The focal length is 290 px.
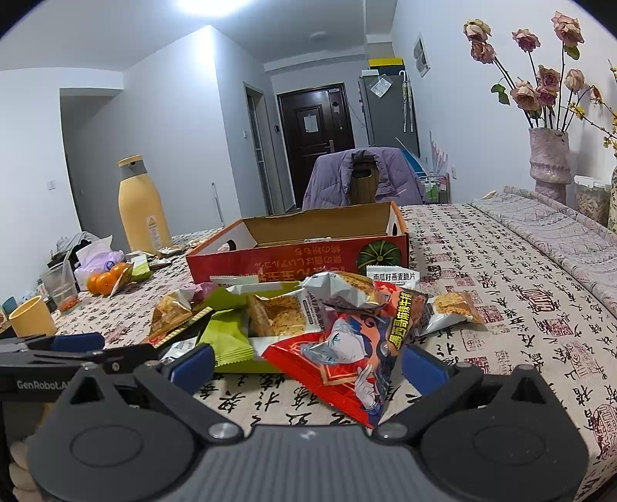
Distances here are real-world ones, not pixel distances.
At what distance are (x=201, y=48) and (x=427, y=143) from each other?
2.580m

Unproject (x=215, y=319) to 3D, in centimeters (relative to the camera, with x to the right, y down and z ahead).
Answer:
(-9.5, 4.1, 27.8)

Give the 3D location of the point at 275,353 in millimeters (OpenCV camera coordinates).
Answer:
(-26, 56, 212)

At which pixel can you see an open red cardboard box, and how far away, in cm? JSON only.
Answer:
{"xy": [301, 255], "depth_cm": 37.4}

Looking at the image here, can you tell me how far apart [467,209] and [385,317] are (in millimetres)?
607

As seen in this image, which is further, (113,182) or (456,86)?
(113,182)

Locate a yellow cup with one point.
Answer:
(31,317)

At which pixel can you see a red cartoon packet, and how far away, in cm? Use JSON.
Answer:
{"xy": [347, 355], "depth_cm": 20.5}

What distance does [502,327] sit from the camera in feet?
0.799

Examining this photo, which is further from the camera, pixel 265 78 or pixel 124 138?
pixel 265 78

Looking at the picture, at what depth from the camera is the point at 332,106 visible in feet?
13.755

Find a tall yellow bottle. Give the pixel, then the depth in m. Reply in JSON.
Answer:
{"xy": [141, 205], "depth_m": 0.698}

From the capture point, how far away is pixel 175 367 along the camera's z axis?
92 mm

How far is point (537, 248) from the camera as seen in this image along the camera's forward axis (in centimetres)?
38.9

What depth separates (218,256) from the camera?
15.68 inches

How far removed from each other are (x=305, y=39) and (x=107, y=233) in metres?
3.899

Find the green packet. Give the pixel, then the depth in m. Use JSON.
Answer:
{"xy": [228, 340], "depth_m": 0.238}

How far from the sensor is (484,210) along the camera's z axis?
62.5 cm

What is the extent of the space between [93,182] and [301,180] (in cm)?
340.7

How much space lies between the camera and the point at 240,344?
0.235 meters

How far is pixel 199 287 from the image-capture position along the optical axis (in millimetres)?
347

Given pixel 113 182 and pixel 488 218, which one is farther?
pixel 113 182
